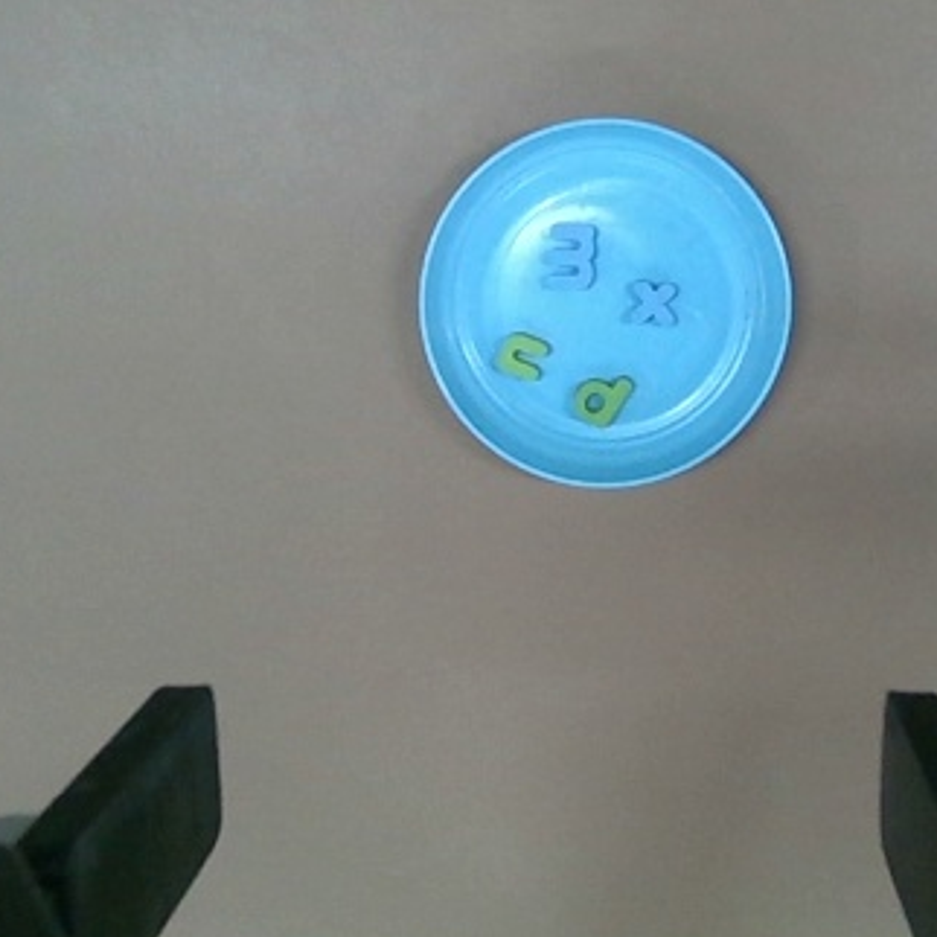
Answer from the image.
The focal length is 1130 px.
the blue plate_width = 20.0cm.
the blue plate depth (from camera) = 62.6cm.
